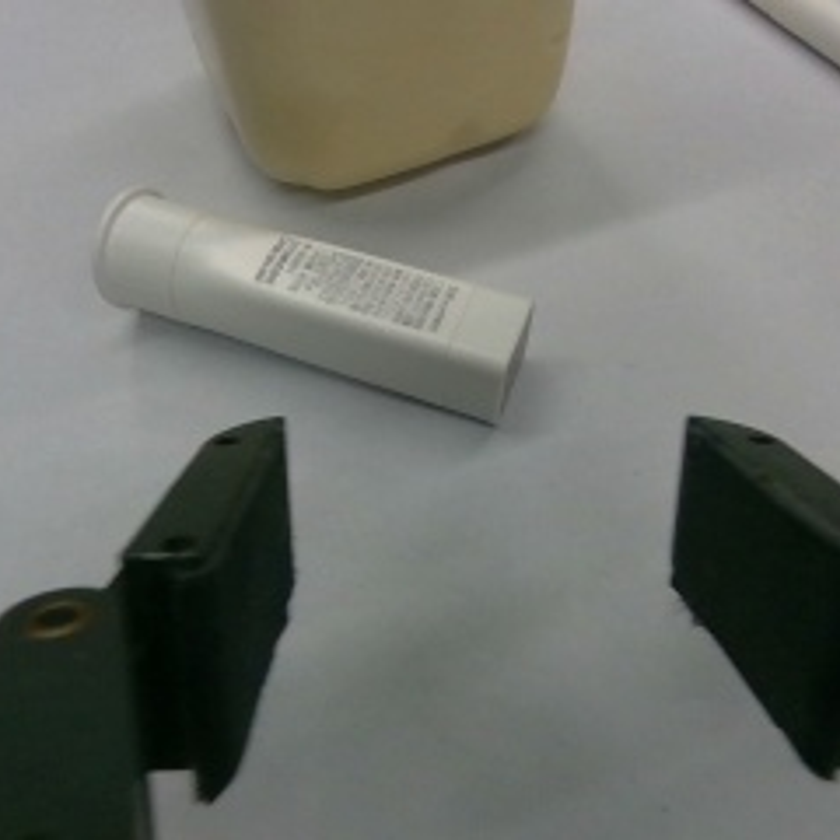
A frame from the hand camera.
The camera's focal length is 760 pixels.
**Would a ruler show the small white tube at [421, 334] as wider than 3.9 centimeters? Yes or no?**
no

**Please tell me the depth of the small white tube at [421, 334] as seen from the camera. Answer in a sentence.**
The z-distance from the camera to the small white tube at [421, 334] is 14.3 centimeters.

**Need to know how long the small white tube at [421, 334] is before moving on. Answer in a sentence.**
Measured along its longest side, the small white tube at [421, 334] is about 8.8 centimeters.

